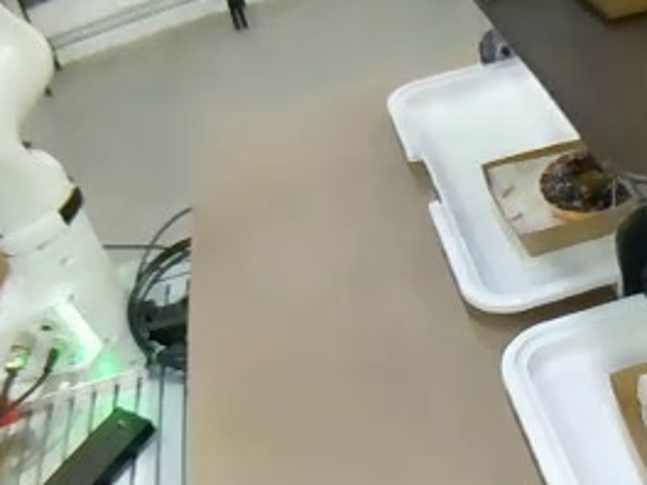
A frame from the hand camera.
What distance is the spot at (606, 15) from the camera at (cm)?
Around 64.6 centimeters.

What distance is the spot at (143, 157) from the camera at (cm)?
Around 320.3 centimeters.

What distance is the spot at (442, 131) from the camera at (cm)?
Around 98.5 centimeters.

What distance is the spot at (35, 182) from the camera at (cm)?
Around 96.6 centimeters.

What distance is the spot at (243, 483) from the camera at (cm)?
Around 64.8 centimeters.

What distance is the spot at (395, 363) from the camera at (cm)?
Around 70.7 centimeters.

